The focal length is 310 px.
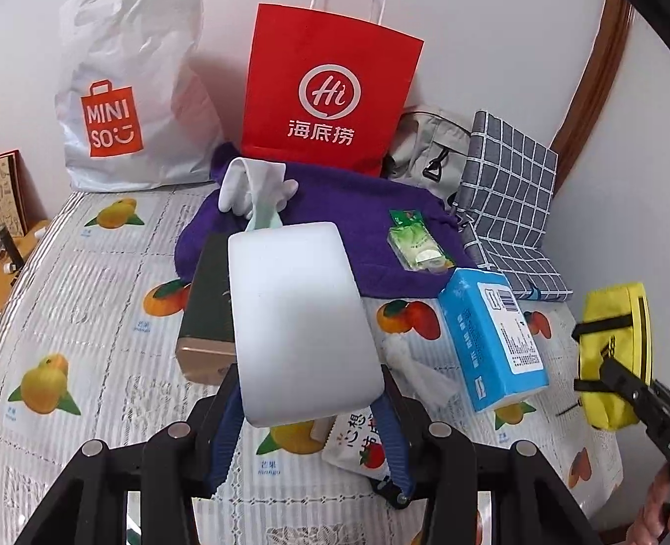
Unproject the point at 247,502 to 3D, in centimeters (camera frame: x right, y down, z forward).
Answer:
(-6.2, 17.1, 17.3)

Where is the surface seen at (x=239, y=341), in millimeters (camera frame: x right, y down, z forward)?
(-33, 23, 99)

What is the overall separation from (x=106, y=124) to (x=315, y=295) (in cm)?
35.4

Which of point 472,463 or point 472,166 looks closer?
point 472,463

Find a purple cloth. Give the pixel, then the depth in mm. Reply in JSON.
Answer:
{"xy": [358, 228], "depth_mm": 425}

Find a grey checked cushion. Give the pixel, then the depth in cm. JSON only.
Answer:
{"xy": [509, 188], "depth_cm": 45.9}

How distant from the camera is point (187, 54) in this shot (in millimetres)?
249

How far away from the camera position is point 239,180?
1.020ft

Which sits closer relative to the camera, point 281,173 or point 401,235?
point 281,173

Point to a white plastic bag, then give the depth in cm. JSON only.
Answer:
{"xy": [136, 84], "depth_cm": 23.6}

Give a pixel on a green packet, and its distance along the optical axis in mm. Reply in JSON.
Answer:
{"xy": [418, 245], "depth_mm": 387}

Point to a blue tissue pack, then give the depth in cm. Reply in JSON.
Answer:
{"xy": [492, 342], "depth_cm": 27.4}

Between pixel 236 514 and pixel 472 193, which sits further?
pixel 472 193

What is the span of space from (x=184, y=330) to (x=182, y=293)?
10.2 cm

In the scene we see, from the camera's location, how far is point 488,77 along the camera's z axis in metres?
0.470

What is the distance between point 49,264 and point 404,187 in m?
0.534

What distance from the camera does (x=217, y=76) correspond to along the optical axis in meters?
0.414

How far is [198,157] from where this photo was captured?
0.372 metres

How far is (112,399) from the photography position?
0.620ft

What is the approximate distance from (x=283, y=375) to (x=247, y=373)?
0.039 feet

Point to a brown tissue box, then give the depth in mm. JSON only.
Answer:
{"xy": [207, 320], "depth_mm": 204}

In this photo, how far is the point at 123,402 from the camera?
0.192 m

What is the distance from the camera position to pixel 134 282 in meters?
0.272
